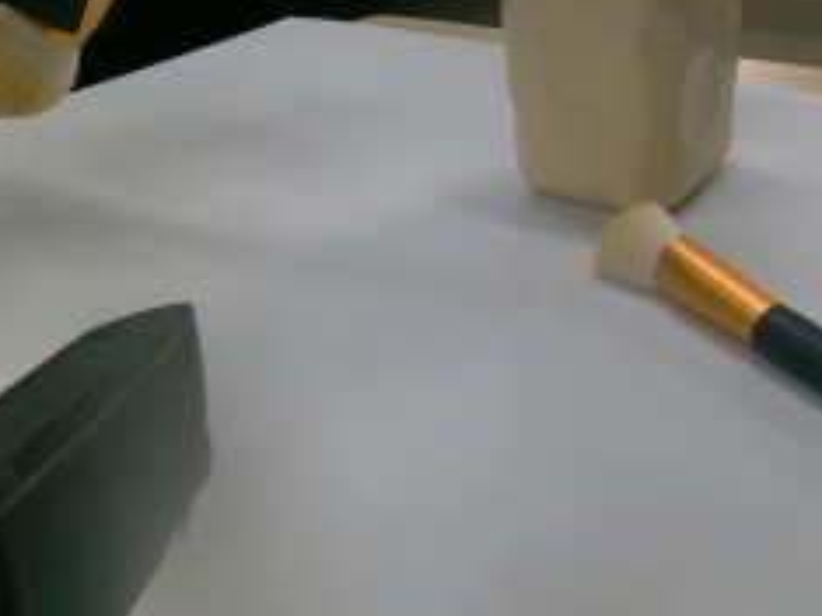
The real width of the gold ferrule seen at (697, 281) is roughly 1.9 cm.
Of the black tapered handle seen at (809, 355) and the large makeup brush seen at (15, 54), the one farther from the camera is the large makeup brush.
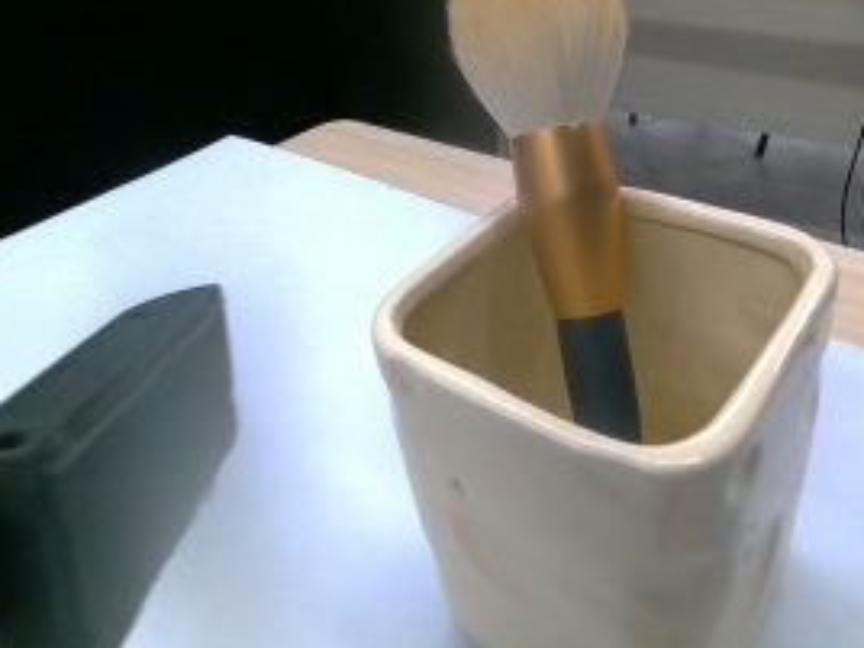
Of the gold ferrule and the cream square cup, the one farther from the camera is the gold ferrule.
